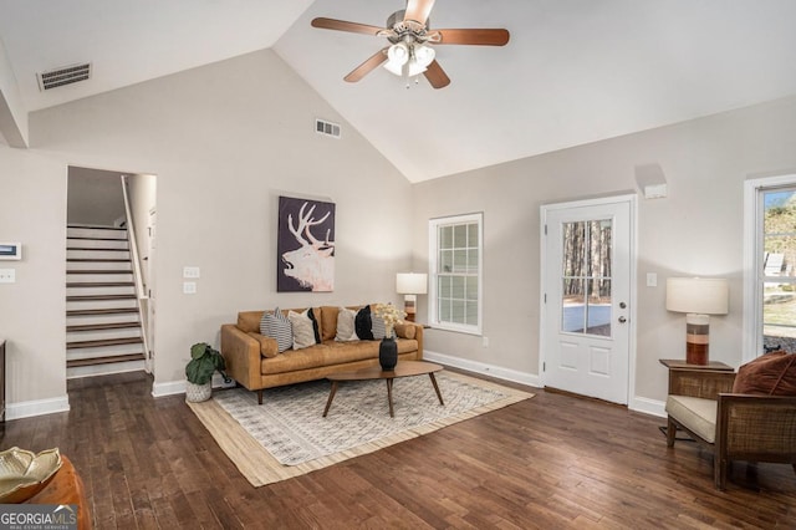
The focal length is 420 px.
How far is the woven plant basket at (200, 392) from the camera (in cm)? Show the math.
Edges: (184, 392), (212, 392)
Actual size ~ 27.5 cm
Size in pixels = 212 - 184 = 28 px
Distance = focal length * actual size / size in pixels = 420 * 27.5 / 28 = 412.5 cm
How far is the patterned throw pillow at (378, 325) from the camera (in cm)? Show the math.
Edges: (377, 314), (379, 340)
Actual size ~ 31.6 cm
Size in pixels = sqrt((379 - 377)**2 + (340 - 314)**2) = 26 px
Distance = focal length * actual size / size in pixels = 420 * 31.6 / 26 = 510.5 cm
